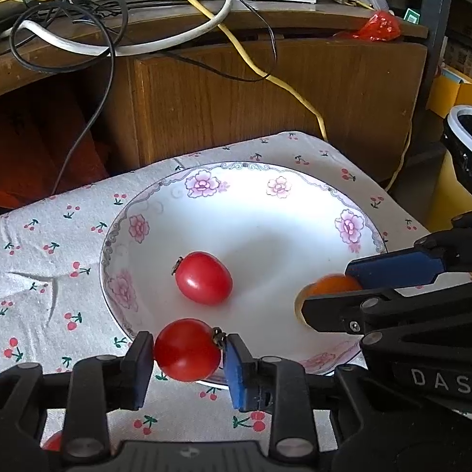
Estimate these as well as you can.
Which vertical edge of the frame is not the closest one to the cherry-print cloth near (x=6, y=292), left or right?
right

Imagine arms parked at each side of the frame. Which arm, right or left, would need to stretch more to reach the cherry-print cloth near (x=6, y=292)?
right

